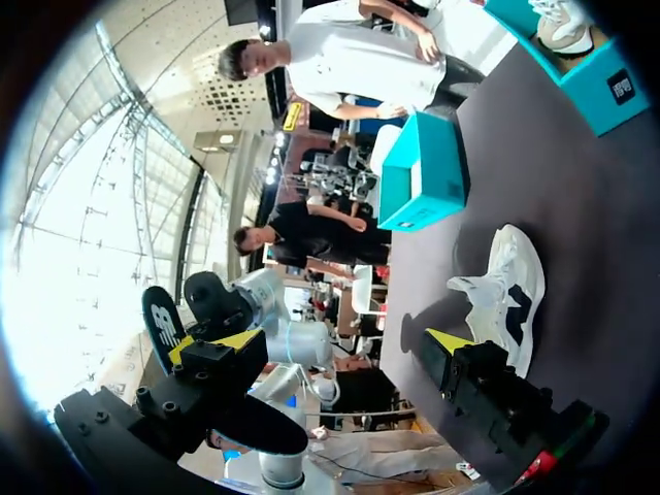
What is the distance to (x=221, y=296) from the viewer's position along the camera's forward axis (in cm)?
27.4

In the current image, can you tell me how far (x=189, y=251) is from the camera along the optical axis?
4.88m

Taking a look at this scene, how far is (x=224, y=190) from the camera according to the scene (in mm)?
5524

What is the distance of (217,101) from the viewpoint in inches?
160.12

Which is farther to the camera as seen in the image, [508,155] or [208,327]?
[508,155]

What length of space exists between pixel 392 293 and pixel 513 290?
2.453 ft

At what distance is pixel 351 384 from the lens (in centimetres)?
189.1

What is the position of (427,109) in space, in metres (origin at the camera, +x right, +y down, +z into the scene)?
(0.359, -0.622, 0.739)

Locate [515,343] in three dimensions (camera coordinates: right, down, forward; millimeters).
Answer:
(265, 140, 237)

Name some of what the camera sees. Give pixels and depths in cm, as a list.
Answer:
- shoe (505, 289): 26.4 cm

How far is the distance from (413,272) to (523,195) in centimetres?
54.0

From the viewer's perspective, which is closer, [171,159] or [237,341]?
[237,341]

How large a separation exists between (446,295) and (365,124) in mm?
3281

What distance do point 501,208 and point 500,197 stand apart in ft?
0.09

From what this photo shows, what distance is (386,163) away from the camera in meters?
0.86

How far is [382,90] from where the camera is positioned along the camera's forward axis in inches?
27.88

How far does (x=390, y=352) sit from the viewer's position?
90.9 cm

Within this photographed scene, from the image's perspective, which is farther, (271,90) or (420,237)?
(271,90)
